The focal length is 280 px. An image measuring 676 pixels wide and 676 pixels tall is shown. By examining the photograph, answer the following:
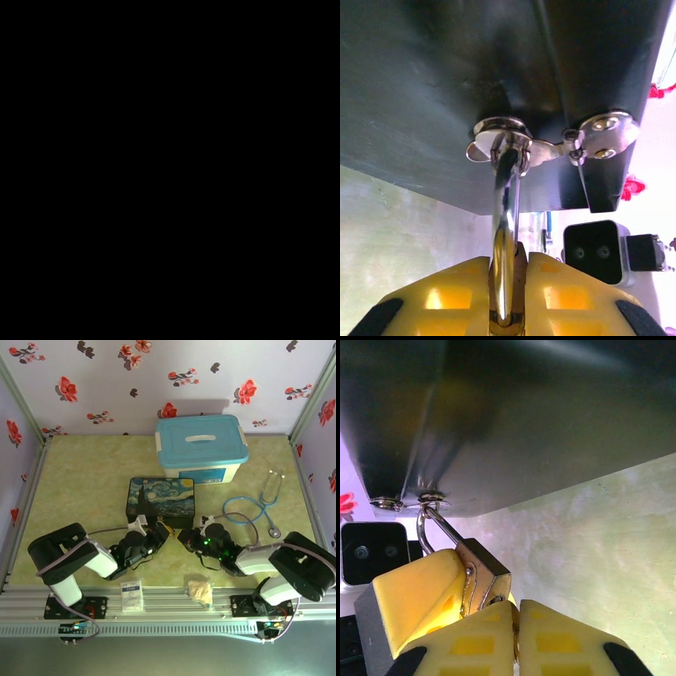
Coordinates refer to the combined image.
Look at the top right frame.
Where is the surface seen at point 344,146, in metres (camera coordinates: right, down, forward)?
(-0.053, -0.007, 0.088)

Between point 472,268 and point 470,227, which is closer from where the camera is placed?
point 472,268

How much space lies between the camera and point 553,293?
6.9cm

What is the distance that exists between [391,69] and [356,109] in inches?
0.78

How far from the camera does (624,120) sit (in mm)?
66

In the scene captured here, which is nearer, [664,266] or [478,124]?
[478,124]

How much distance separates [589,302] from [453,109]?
58 millimetres

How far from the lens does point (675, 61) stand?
0.294 m

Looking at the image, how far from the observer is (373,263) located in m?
0.123

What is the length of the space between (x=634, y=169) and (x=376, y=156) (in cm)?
67.5

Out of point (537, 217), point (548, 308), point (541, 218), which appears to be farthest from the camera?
point (541, 218)

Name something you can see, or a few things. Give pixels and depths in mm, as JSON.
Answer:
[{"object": "hasp", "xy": [510, 143], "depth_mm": 73}]

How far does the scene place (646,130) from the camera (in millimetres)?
687

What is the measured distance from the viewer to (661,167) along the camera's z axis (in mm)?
654

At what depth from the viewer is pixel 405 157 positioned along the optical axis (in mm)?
97

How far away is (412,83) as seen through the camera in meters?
0.058

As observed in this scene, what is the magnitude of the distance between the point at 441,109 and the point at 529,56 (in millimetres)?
27

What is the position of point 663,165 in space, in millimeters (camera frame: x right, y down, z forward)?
(368, -6, 654)
